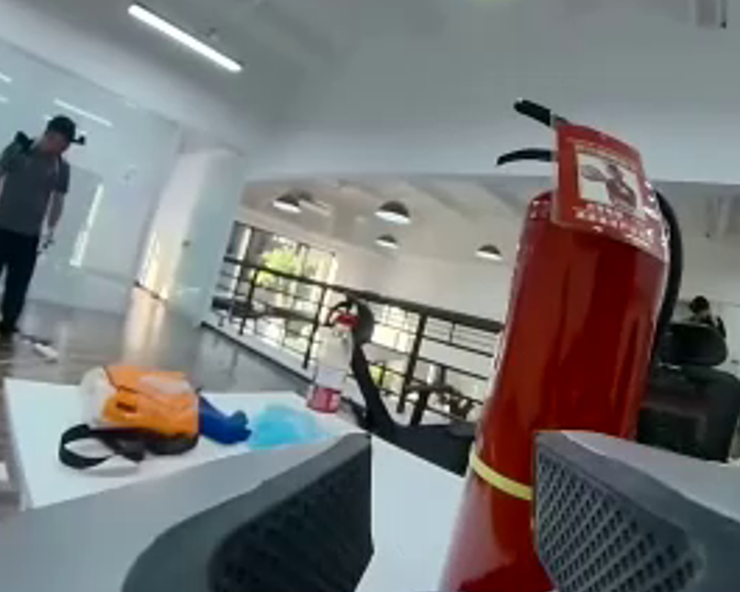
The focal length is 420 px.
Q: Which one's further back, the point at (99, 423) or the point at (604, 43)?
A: The point at (604, 43).
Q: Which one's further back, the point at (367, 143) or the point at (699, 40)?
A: The point at (367, 143).
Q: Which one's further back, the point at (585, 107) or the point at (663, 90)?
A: The point at (585, 107).
